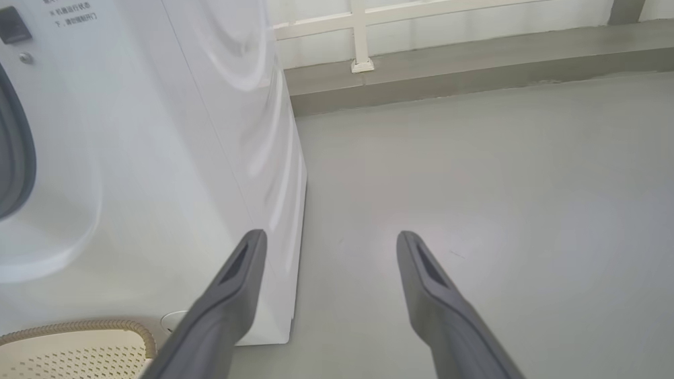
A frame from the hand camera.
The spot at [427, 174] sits 79.5 cm from the camera.
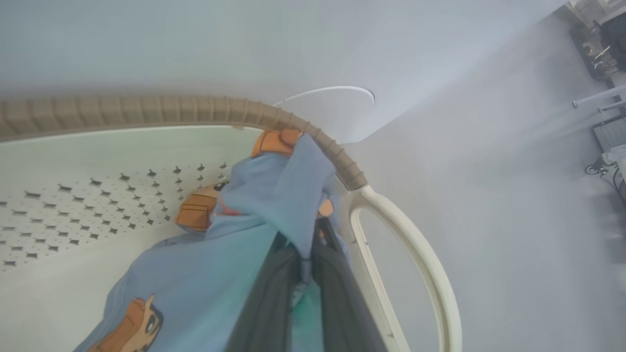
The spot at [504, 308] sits 40.4 cm from the camera.
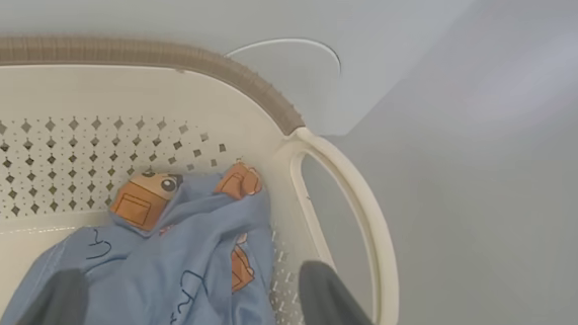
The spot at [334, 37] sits 32.4 cm from the camera.
